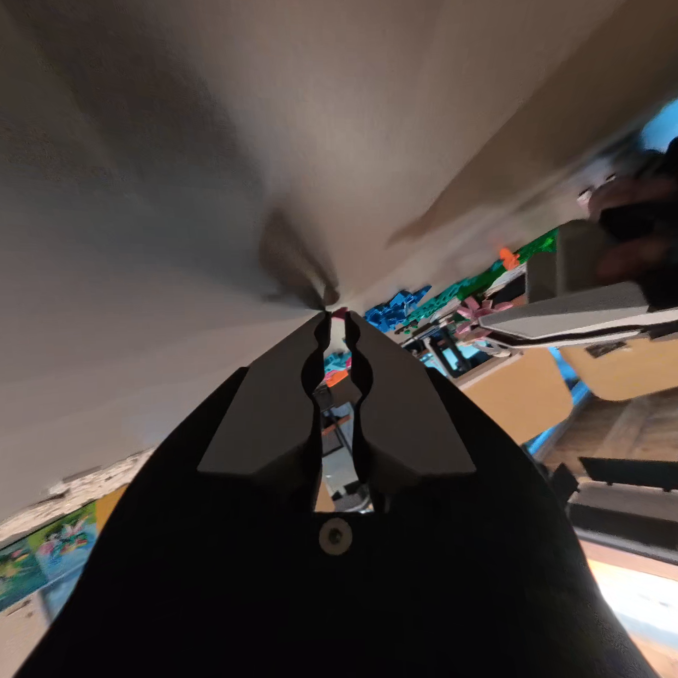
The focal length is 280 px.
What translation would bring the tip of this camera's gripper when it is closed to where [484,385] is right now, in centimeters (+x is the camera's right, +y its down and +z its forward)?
(36.8, 13.1, 56.4)

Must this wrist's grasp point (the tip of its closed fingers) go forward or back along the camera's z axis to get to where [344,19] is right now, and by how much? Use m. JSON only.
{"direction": "back", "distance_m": 0.113}

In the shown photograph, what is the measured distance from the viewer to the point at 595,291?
0.131m

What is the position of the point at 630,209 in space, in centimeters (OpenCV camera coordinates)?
(14.7, -6.5, 14.3)

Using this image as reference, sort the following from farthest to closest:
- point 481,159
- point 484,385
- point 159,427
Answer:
point 484,385
point 159,427
point 481,159

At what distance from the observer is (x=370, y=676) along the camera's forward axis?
0.037 metres

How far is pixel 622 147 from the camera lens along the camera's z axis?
6.53 inches

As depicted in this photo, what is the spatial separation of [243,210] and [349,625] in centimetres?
7.5

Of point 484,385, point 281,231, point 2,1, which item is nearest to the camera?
point 2,1

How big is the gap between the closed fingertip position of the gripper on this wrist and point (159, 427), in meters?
0.152

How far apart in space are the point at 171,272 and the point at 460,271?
244 millimetres

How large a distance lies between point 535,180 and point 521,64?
0.320ft

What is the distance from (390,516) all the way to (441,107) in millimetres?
87

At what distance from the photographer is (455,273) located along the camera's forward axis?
25.0 cm

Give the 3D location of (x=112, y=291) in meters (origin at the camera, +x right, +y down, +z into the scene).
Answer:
(-0.050, -0.011, 0.063)

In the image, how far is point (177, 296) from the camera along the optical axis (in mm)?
76

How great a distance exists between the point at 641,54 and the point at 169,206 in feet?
0.473

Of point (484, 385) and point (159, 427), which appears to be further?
point (484, 385)

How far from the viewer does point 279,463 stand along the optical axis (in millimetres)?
66

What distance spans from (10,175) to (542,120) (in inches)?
5.21

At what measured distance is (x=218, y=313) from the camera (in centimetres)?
9.7

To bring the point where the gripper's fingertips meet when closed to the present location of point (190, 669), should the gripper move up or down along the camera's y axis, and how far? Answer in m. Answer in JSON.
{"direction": "down", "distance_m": 0.057}

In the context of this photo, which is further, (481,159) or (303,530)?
(481,159)

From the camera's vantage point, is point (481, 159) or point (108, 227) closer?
point (108, 227)

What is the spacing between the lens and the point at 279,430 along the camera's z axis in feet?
0.243

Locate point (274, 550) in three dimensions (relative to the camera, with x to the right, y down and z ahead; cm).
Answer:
(-1.1, 3.6, 4.8)

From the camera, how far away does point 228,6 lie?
0.033 m
